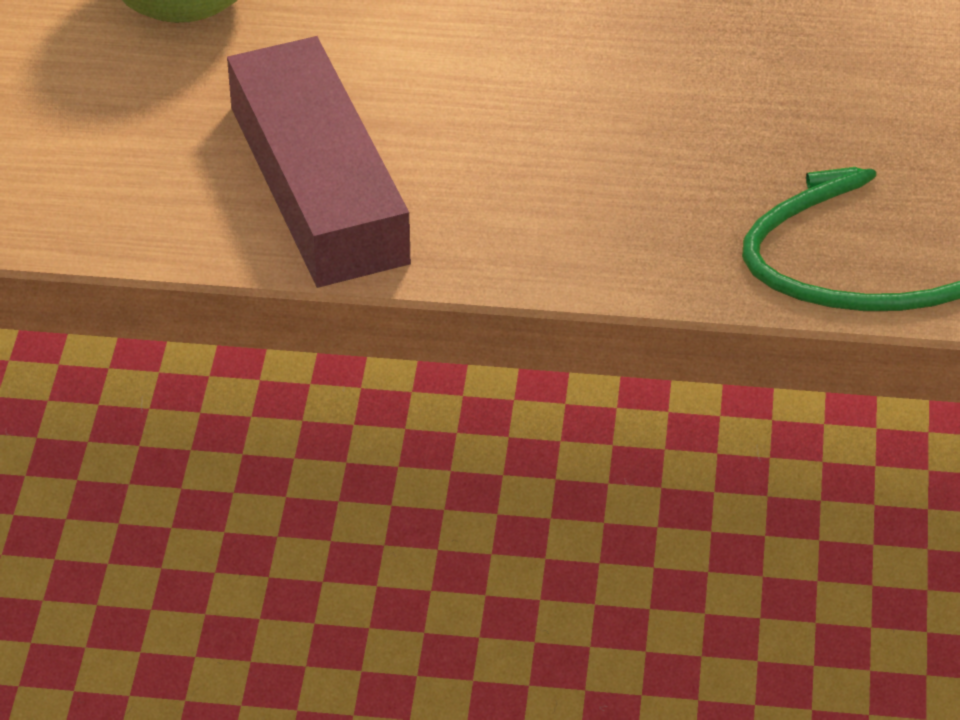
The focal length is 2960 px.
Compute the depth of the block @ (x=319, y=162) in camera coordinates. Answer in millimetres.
1030 mm.

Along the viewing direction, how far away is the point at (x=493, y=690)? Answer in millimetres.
1716 mm.

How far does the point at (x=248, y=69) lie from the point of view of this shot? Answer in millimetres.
1066 mm.

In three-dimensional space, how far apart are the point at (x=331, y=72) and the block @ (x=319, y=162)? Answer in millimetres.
49 mm.

